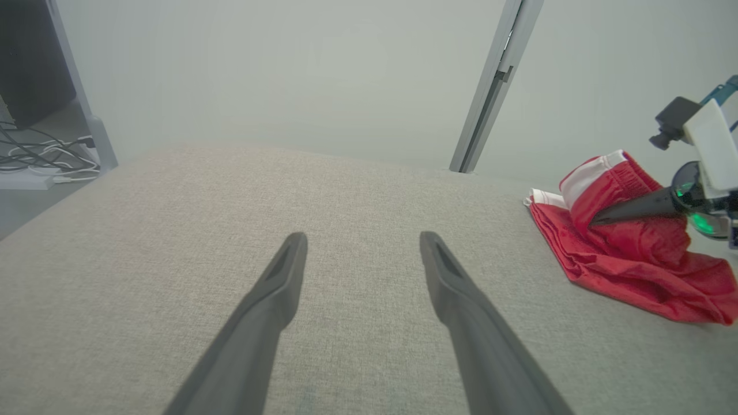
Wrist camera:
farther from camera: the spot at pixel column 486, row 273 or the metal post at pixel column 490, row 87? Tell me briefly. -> Farther: the metal post at pixel column 490, row 87
